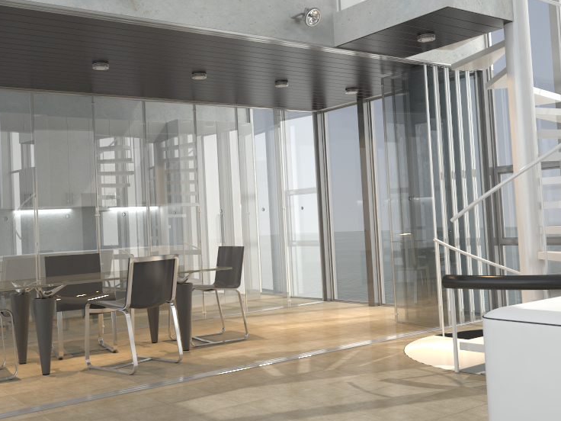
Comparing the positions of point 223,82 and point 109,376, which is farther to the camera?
point 223,82

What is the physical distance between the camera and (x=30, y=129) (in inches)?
280

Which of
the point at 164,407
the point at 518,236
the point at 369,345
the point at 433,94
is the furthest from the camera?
the point at 433,94

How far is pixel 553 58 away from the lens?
678 cm

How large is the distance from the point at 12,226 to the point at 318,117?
4.52m

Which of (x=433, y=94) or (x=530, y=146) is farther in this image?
(x=433, y=94)

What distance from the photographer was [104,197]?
756 cm

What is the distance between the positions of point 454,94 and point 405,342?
8.89ft

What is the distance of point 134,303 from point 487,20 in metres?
3.66

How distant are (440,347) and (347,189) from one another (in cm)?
373

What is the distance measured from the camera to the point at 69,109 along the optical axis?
7.37m

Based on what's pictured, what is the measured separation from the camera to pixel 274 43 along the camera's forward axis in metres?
5.80

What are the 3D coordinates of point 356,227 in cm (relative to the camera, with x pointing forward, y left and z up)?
(921, -102, -23)

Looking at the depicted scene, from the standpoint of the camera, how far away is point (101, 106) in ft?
24.9

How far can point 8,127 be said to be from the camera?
697 centimetres

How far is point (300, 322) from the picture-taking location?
7.67 m

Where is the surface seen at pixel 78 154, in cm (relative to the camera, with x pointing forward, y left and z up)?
(741, 224, 62)

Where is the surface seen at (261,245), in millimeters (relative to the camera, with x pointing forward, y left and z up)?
(8915, 248, -456)

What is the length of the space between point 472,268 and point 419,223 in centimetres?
83

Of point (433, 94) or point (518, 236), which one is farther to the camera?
point (433, 94)

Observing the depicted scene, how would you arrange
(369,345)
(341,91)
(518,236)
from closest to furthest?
(518,236) < (369,345) < (341,91)

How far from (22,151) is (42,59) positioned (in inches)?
58.5

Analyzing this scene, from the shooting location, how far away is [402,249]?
7.29 metres
